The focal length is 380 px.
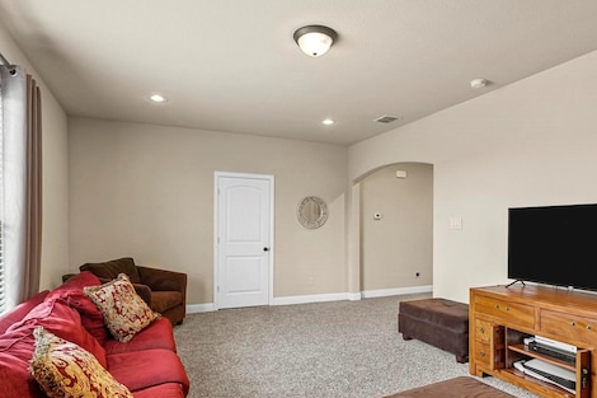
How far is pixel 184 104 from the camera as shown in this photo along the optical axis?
4.42 meters

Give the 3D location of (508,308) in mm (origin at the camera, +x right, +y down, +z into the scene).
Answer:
(1624, 845, 2807)

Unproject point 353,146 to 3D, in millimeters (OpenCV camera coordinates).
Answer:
(933, -863, 6344)

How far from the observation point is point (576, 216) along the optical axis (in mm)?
2686

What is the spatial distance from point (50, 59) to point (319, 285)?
4552 millimetres

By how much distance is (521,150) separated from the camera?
11.3ft

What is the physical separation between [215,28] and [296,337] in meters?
3.13

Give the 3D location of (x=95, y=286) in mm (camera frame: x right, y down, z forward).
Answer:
(-1567, 685, 2960)

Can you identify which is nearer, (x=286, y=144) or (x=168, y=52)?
(x=168, y=52)

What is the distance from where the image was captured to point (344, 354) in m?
3.56

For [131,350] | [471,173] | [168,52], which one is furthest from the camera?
[471,173]

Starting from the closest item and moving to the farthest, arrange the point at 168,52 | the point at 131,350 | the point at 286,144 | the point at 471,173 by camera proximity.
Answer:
the point at 131,350
the point at 168,52
the point at 471,173
the point at 286,144

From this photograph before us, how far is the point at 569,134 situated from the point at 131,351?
3.71 meters

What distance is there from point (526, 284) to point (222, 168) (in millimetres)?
4157

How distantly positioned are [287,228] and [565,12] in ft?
14.4

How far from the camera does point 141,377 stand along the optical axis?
2.01 metres

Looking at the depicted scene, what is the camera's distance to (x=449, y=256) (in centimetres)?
422

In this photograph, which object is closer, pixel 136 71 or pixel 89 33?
pixel 89 33

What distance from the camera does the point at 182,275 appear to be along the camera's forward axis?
4.78 metres

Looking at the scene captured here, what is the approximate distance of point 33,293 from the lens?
117 inches

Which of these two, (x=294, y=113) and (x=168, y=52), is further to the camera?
(x=294, y=113)

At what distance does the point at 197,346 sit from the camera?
12.7 feet

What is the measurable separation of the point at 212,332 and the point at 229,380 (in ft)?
4.81
